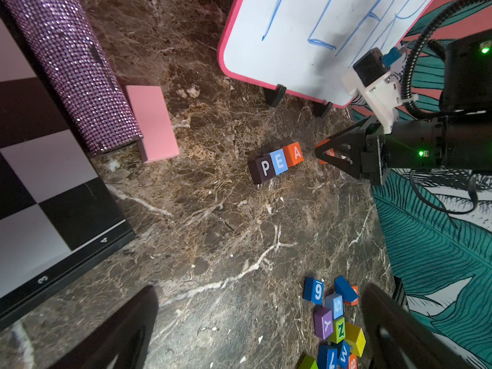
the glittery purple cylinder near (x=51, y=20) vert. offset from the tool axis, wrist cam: Up 0.111 metres.
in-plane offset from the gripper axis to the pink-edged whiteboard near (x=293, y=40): Right 0.042 metres and up 0.111 metres.
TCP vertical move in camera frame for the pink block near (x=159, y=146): Up.
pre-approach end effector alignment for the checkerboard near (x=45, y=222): Left 0.122 metres and up 0.013 metres.
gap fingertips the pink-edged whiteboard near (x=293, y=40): 0.257 metres.
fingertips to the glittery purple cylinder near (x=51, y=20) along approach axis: 0.091 metres.
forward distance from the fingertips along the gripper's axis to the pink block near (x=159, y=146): 0.111 metres.
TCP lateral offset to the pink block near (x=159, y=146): Left 0.086 metres.
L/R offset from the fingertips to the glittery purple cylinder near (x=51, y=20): Left 0.125 metres.
